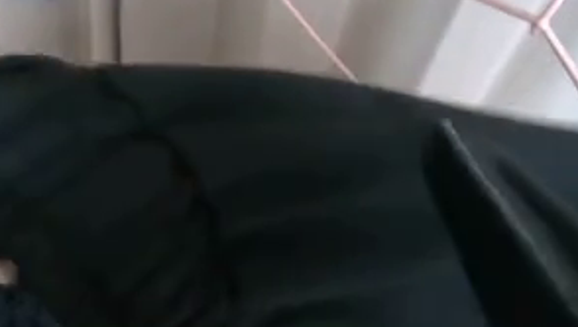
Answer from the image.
camera depth of pixel x=205, y=6 (inches) = 35.7
pixel x=508, y=77 camera depth (inches) = 35.5
viewer distance to pixel x=398, y=58 (inches) = 36.3
measured depth of pixel x=425, y=4 (inches) = 33.2
depth of pixel x=46, y=40 (inches) = 37.7
pixel x=73, y=2 depth (from camera) (inches) = 35.3
